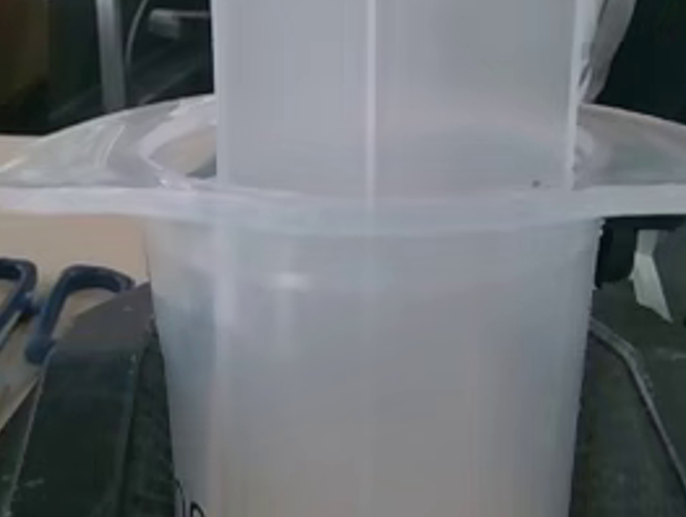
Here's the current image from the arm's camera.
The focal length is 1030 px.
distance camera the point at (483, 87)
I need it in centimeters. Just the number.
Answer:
7
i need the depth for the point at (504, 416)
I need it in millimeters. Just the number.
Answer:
77
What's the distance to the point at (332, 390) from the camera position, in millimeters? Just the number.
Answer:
74
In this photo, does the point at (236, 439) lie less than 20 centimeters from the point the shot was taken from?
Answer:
Yes
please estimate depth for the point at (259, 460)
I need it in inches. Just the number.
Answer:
3
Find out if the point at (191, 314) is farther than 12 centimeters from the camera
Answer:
No
